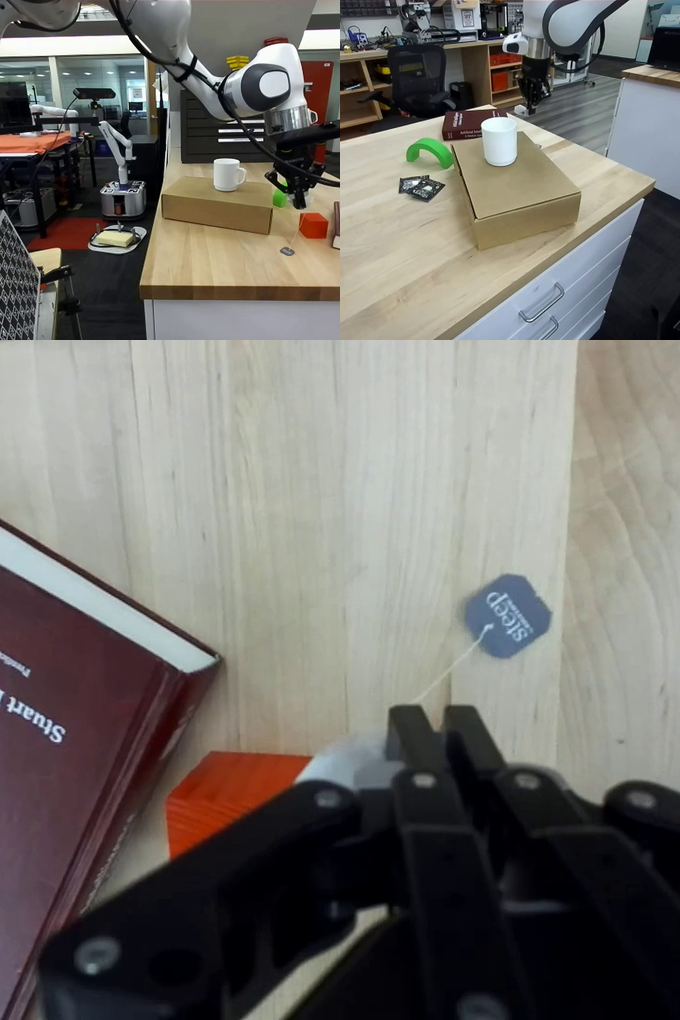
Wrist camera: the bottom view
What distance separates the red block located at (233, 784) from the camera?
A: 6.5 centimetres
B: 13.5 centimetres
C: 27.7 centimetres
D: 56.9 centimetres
C
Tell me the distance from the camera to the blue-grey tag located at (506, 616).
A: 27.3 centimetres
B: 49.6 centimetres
A
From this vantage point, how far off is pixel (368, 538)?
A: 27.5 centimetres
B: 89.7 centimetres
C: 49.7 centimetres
A
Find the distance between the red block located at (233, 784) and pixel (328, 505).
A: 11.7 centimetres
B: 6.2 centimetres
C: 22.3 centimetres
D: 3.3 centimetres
A
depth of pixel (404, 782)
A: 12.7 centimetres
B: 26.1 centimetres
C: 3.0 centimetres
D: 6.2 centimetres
A
